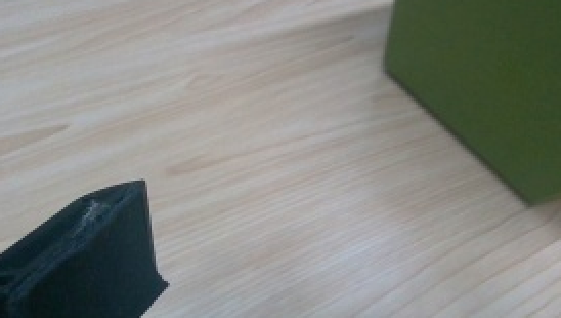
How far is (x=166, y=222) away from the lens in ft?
0.641

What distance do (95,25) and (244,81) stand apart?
4.34 inches

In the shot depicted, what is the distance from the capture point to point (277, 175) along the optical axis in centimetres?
21.2

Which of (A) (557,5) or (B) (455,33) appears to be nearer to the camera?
(A) (557,5)

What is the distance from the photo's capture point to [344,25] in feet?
0.982

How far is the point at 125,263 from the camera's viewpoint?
82mm

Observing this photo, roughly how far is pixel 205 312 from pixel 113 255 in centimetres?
9.8

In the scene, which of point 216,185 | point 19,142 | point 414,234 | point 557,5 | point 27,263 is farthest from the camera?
point 19,142

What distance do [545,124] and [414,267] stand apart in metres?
0.079

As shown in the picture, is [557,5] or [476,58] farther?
[476,58]

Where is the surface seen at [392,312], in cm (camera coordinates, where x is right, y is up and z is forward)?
(4.3, -5.9, 16.4)

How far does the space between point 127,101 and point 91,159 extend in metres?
0.042

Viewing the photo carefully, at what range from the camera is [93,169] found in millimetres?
217

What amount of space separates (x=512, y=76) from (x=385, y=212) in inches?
3.10

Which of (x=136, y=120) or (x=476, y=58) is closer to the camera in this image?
(x=476, y=58)

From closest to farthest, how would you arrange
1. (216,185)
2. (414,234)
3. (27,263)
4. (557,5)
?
1. (27,263)
2. (557,5)
3. (414,234)
4. (216,185)

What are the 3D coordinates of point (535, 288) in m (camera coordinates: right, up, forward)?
(0.104, -0.052, 0.168)

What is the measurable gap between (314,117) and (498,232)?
108 millimetres

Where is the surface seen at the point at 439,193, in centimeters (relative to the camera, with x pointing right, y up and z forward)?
(7.5, -1.6, 20.2)

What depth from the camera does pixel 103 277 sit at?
7.5cm

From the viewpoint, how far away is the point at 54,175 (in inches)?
8.44

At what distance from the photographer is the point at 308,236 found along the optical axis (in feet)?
0.618

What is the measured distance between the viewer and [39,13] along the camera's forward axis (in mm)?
307
